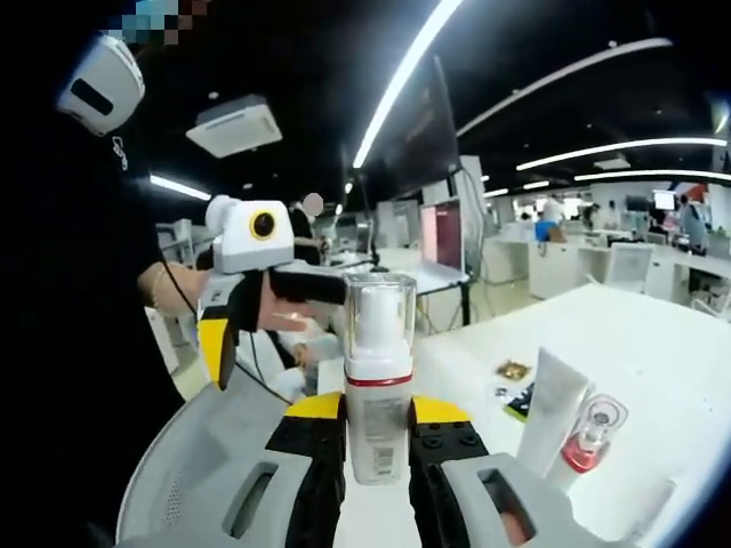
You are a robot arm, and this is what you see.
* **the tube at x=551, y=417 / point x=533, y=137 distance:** 202 inches
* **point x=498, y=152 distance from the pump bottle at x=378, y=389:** 226 inches
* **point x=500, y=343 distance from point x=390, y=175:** 34 inches
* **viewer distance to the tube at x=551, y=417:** 6 inches
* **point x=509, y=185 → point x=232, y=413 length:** 247 inches
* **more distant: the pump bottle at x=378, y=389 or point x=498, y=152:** point x=498, y=152
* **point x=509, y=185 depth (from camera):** 192 inches
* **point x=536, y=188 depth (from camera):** 186 inches
